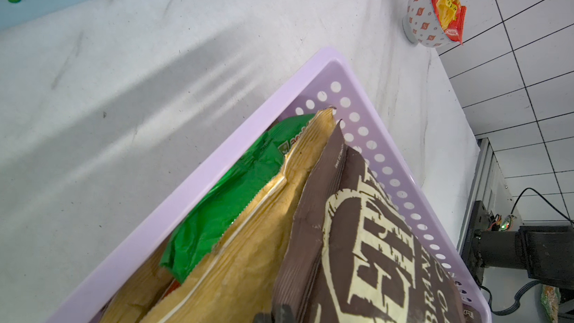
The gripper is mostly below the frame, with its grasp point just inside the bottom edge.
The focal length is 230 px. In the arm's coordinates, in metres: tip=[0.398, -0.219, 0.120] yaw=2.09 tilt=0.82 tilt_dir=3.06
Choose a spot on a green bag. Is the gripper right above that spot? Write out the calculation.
Green bag: pixel (196, 236)
Spot straight below the gripper: (241, 310)
Error right in the image ≈ -0.016 m
Error up in the image ≈ 0.032 m
Image right, in the arm's axes = (cos(yaw), sin(yaw)) = (cos(2.09), sin(2.09)) = (-0.496, 0.868)
Image up, in the arm's axes = (-sin(yaw), cos(yaw)) = (-0.868, -0.496)
Move = error right * image right + error up * image up = -0.016 * (-0.496, 0.868) + 0.032 * (-0.868, -0.496) = (-0.020, -0.030) m
Goal = tip + move = (0.398, -0.219) + (-0.020, -0.030) = (0.378, -0.249) m
Length of the move = sqrt((-0.020)^2 + (-0.030)^2) = 0.036 m
Lined up (within 0.02 m)? 0.036 >= 0.02, so no
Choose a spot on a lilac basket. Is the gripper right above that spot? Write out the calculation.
Lilac basket: pixel (323, 84)
Spot straight below the gripper: (241, 310)
Error right in the image ≈ 0.086 m
Error up in the image ≈ 0.149 m
Image right, in the arm's axes = (cos(yaw), sin(yaw)) = (cos(2.09), sin(2.09)) = (-0.496, 0.868)
Image up, in the arm's axes = (-sin(yaw), cos(yaw)) = (-0.868, -0.496)
Move = error right * image right + error up * image up = 0.086 * (-0.496, 0.868) + 0.149 * (-0.868, -0.496) = (-0.172, 0.001) m
Goal = tip + move = (0.398, -0.219) + (-0.172, 0.001) = (0.226, -0.218) m
Length of the move = sqrt((-0.172)^2 + 0.001^2) = 0.172 m
Lined up (within 0.02 m)? 0.172 >= 0.02, so no
